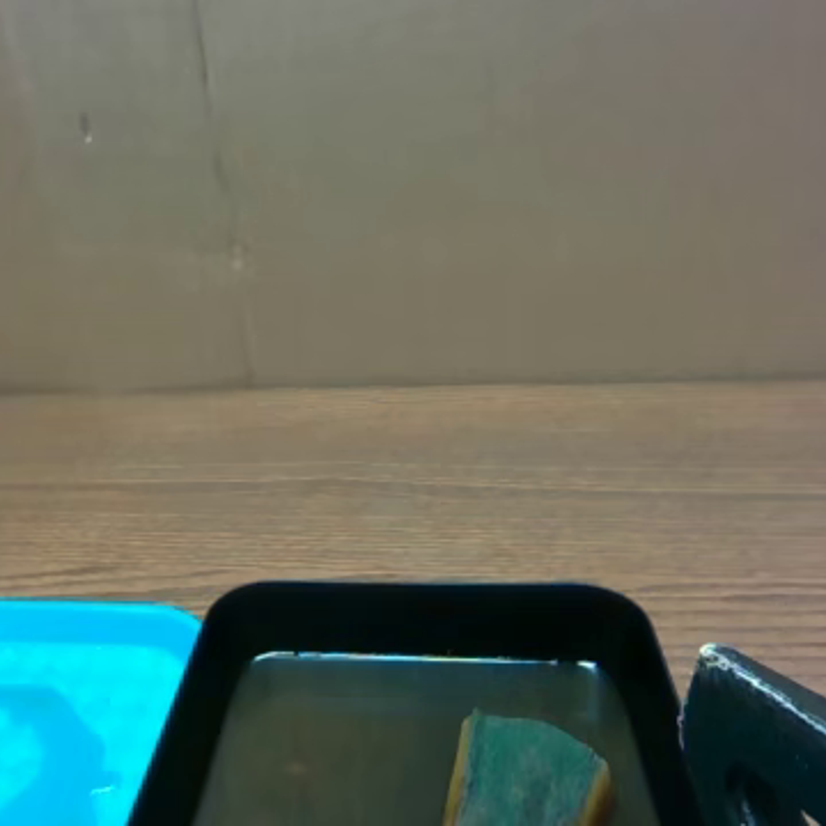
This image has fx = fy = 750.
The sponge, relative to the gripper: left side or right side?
right

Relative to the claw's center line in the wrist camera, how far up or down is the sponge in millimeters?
down by 145 mm

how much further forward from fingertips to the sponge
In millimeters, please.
approximately 104 mm

